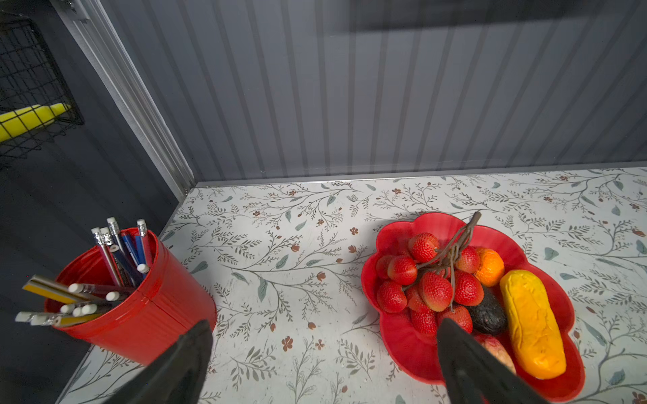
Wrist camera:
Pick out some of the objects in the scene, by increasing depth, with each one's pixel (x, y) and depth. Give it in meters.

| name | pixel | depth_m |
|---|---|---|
| red bucket | [168, 302] | 0.253 |
| red strawberry-like fruit | [435, 291] | 0.255 |
| pencil | [143, 238] | 0.265 |
| red strawberry-like fruit | [469, 291] | 0.272 |
| dark green avocado | [489, 317] | 0.278 |
| red flower-shaped bowl | [416, 354] | 0.280 |
| red strawberry-like fruit | [422, 247] | 0.281 |
| red strawberry-like fruit | [402, 270] | 0.282 |
| red strawberry-like fruit | [415, 302] | 0.284 |
| red strawberry-like fruit | [391, 298] | 0.289 |
| red strawberry-like fruit | [425, 323] | 0.292 |
| red strawberry-like fruit | [469, 261] | 0.303 |
| orange fruit | [490, 270] | 0.317 |
| red strawberry-like fruit | [382, 264] | 0.327 |

